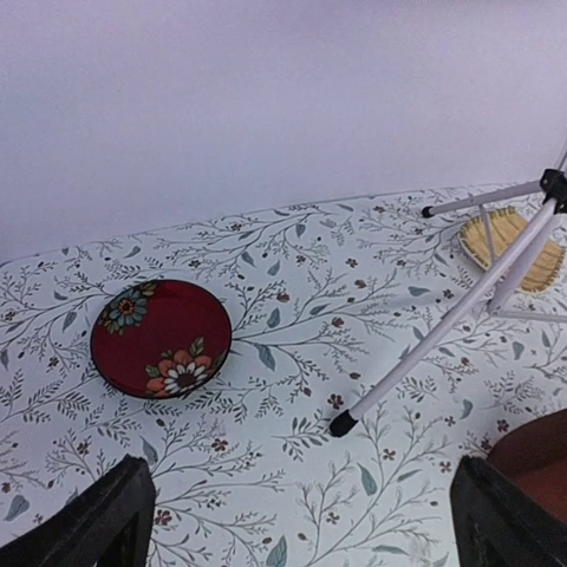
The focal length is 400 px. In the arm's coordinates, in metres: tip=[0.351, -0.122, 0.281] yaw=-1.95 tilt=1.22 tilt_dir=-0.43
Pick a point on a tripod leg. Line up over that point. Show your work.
Tripod leg: pixel (347, 418)
Going straight down, the gripper lands at: (263, 560)
Offset right in the picture ≈ 0.075 m
Offset up in the picture ≈ 0.134 m
Picture right, in the arm's axes = (cos(yaw), sin(yaw)) = (cos(-1.95), sin(-1.95)) = (-0.370, -0.929)
Picture up, in the arm's axes = (-sin(yaw), cos(yaw)) = (0.929, -0.370)
Move = offset right × picture right + offset up × picture up = 0.075 × (-0.370, -0.929) + 0.134 × (0.929, -0.370) = (0.097, -0.119) m
New position = tip + move = (0.351, -0.122) + (0.097, -0.119) = (0.448, -0.241) m
Distance to move = √(0.097² + (-0.119)²) = 0.154 m
Lined up already (within 0.02 m)? 0.154 ≥ 0.02, so no
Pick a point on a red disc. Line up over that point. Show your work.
Red disc: pixel (161, 337)
Going straight down, the gripper lands at: (263, 560)
Offset right in the picture ≈ -0.126 m
Offset up in the picture ≈ 0.224 m
Picture right, in the arm's axes = (cos(yaw), sin(yaw)) = (cos(-1.95), sin(-1.95)) = (-0.370, -0.929)
Picture up, in the arm's axes = (-sin(yaw), cos(yaw)) = (0.929, -0.370)
Move = offset right × picture right + offset up × picture up = -0.126 × (-0.370, -0.929) + 0.224 × (0.929, -0.370) = (0.255, 0.034) m
New position = tip + move = (0.351, -0.122) + (0.255, 0.034) = (0.606, -0.088) m
Distance to move = √(0.255² + 0.034²) = 0.257 m
Lined up already (within 0.02 m)? 0.257 ≥ 0.02, so no
